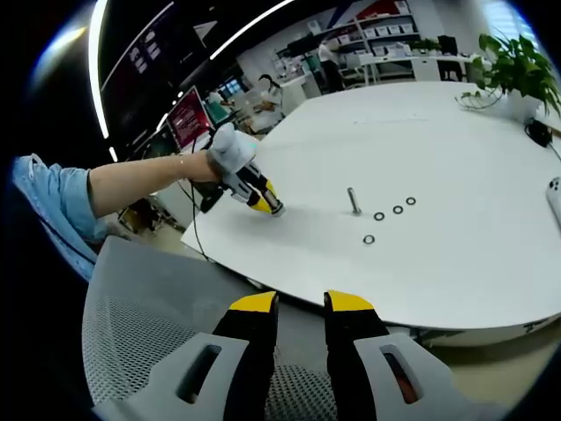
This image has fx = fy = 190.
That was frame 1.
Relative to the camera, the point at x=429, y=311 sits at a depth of 15.3 centimetres.
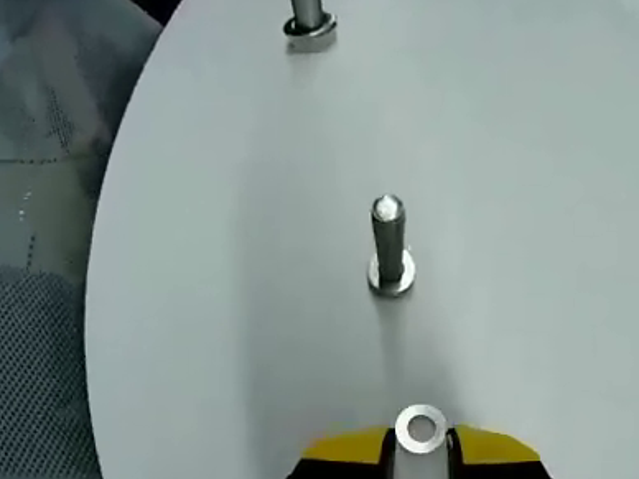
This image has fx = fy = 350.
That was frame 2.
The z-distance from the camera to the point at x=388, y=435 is 9.0 centimetres.
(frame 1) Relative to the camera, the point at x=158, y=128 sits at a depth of 392.0 centimetres.
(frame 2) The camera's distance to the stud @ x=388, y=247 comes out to 11.2 centimetres.
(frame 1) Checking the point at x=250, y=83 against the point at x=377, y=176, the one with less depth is the point at x=377, y=176.
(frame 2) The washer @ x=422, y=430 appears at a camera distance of 12.3 centimetres.
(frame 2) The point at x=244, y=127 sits 21.0 centimetres from the camera.
